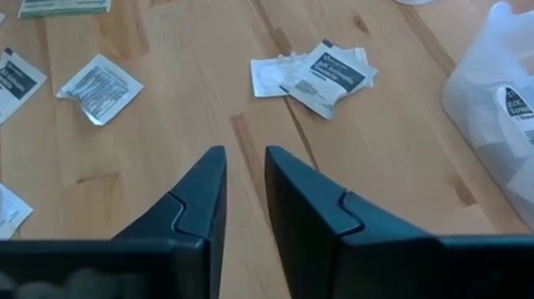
Operator: Splitting the image down the middle, would the right piece hold more or less of the white printed packet @ (102, 88) than the left piece?
Robot: Less.
Operator: The white printed packet @ (102, 88) would end up on which side, right or left, if the picture were turned through 360°?
Robot: Left.
